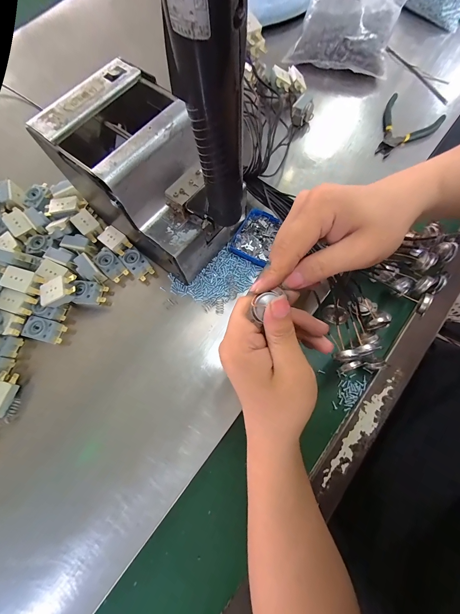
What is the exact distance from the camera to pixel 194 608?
27.0 centimetres

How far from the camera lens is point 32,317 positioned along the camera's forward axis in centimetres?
32.2

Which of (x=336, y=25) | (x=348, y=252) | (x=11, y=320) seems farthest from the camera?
(x=336, y=25)

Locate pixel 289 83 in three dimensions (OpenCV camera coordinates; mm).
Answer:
(100, -373, 418)

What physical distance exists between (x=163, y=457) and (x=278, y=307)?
0.215 meters

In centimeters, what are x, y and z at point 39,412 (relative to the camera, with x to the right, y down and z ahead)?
(-22.9, 12.7, 31.3)

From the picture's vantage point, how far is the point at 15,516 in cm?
28.9

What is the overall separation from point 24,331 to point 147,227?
20.2cm

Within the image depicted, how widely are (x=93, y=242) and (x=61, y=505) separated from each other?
12.46 inches

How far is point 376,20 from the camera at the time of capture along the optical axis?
1.346ft

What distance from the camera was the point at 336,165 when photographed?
1.288 feet

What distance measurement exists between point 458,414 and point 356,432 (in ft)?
0.327

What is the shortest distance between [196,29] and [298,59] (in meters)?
0.483

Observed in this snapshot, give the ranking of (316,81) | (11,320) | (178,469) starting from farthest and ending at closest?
(316,81)
(11,320)
(178,469)

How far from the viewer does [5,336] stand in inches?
12.43

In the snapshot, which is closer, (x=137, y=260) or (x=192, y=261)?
(x=192, y=261)

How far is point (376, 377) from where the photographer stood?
0.312 m

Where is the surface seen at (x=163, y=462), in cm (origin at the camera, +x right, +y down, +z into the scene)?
(-7.1, 16.6, 27.6)

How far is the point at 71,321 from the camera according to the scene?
0.349 meters

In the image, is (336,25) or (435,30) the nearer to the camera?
(336,25)

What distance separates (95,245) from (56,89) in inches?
14.75

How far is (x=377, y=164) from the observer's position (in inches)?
15.38

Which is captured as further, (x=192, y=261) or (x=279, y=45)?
(x=279, y=45)
